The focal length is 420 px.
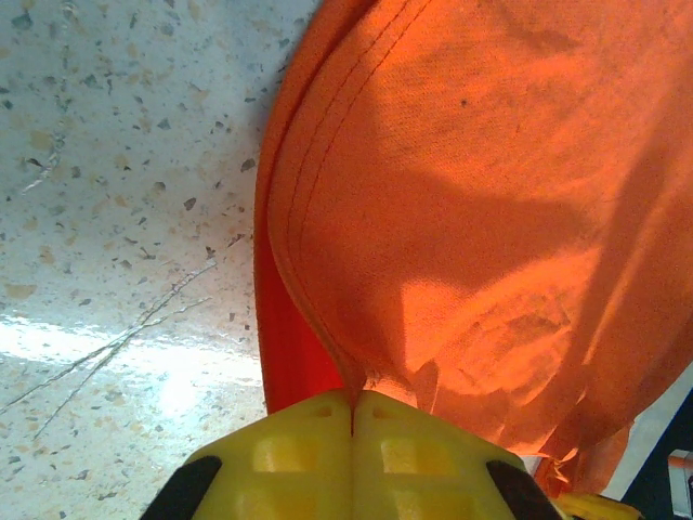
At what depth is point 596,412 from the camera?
0.348 metres

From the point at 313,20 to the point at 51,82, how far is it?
6.4 cm

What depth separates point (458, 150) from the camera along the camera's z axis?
0.525ft

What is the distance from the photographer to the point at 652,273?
31.2 centimetres

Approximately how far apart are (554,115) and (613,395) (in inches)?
10.93

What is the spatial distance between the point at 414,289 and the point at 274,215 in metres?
0.075

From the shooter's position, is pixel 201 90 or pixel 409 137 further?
pixel 409 137

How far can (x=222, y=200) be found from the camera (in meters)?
0.116

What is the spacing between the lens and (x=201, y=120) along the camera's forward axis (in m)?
0.105

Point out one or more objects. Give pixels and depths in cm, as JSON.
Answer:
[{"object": "inside-out t-shirt", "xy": [466, 217], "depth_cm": 17.7}]

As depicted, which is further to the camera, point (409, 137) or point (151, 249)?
point (409, 137)

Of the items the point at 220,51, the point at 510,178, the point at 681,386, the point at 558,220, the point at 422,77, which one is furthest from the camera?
the point at 681,386

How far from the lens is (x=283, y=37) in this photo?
109 millimetres

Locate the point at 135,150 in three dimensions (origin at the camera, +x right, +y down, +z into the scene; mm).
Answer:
(-50, -26, 100)

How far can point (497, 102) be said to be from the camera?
6.38 inches

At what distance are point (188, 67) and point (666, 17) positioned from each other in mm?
227

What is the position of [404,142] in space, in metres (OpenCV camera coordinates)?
(0.020, -0.040, 0.144)

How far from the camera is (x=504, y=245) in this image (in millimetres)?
200
